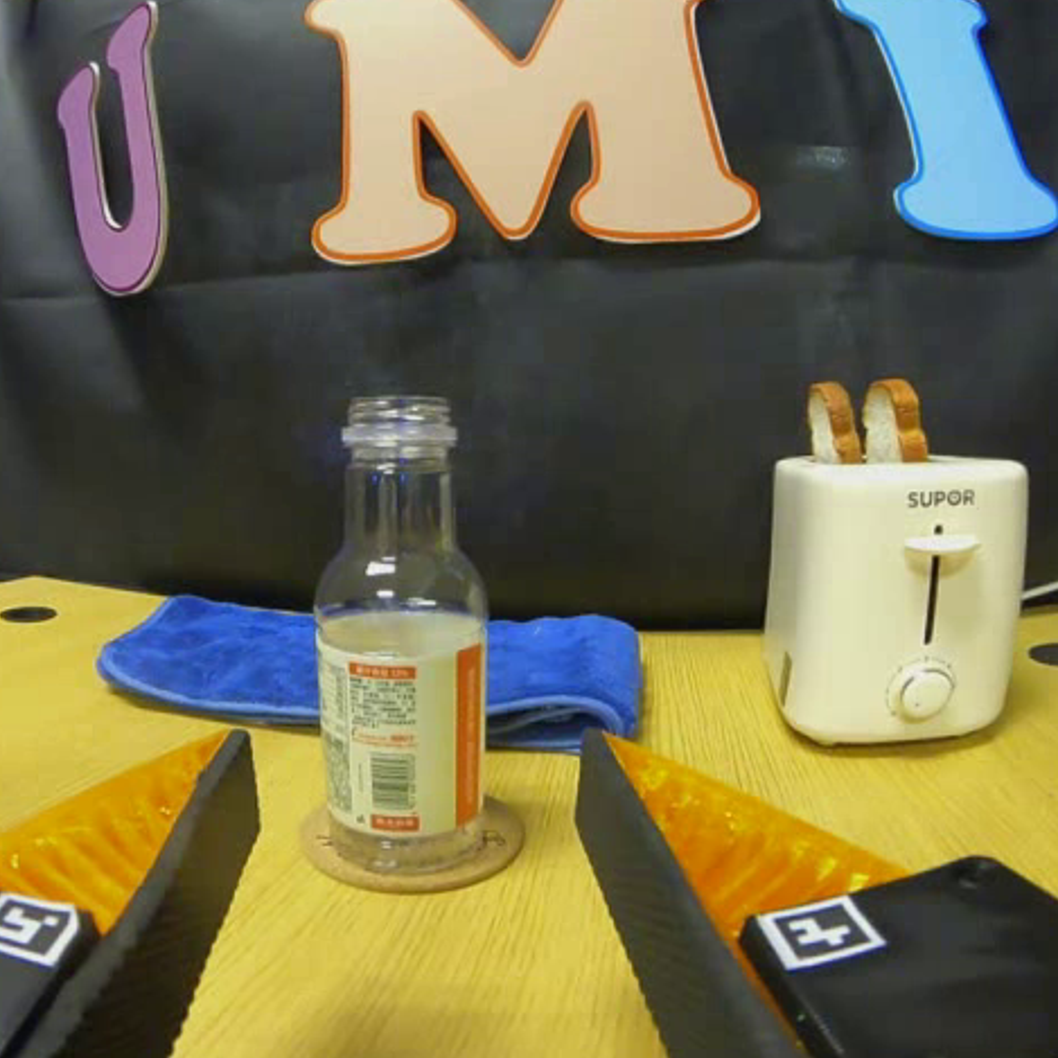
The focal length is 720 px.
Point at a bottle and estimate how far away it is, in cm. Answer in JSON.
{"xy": [400, 594], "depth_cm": 23.1}
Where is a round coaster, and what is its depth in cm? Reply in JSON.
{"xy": [499, 820], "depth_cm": 27.7}
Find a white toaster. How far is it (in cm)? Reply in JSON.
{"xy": [901, 533], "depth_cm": 28.5}
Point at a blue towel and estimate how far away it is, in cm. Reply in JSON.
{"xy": [219, 657], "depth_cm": 43.2}
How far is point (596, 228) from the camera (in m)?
0.53
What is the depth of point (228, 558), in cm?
66.5
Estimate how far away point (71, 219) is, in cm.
66.3
